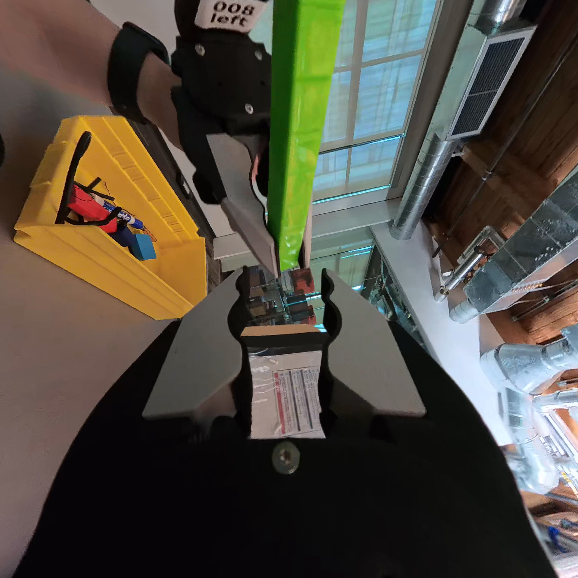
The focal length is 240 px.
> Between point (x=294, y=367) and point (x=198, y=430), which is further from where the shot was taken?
point (x=294, y=367)
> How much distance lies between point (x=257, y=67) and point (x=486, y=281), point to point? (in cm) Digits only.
273.6
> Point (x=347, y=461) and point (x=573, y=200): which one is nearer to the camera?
point (x=347, y=461)
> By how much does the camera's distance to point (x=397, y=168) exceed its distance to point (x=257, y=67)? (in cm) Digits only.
316.2
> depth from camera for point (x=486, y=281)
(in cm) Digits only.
221.1
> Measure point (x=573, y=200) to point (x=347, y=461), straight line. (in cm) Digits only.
222.4
